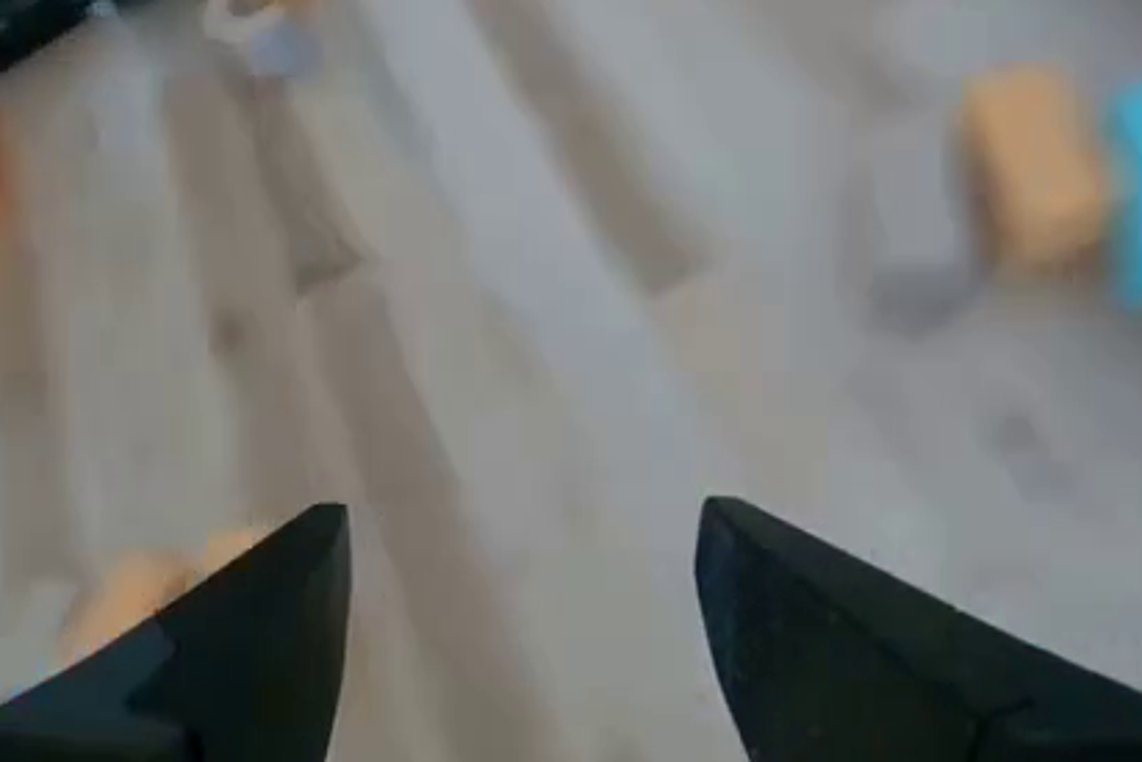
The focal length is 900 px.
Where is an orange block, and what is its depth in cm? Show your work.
Position in the image: (1035, 148)
Endpoints: (1014, 67), (1068, 262)
Apparent size = √((1068 - 1014)² + (262 - 67)²) = 202 px
Real size ≈ 6.8 cm
Distance = focal length × real size / apparent size = 900 × 6.8 / 202 = 30.3 cm
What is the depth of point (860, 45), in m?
0.359
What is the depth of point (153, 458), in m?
0.405
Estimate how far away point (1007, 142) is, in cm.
29.0
